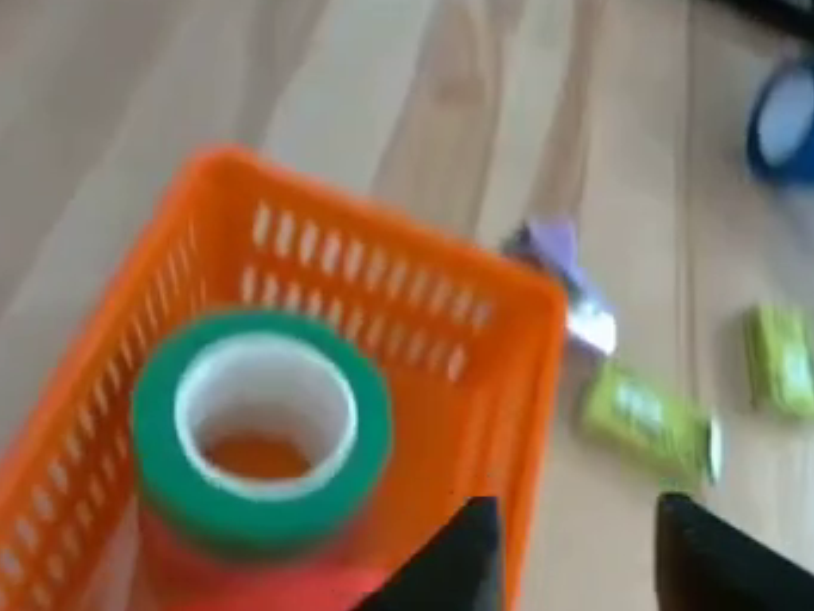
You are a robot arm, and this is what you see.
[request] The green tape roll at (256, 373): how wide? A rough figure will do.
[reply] Probably around 0.06 m.
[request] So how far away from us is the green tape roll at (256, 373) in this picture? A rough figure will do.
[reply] It's roughly 0.20 m from the lens.
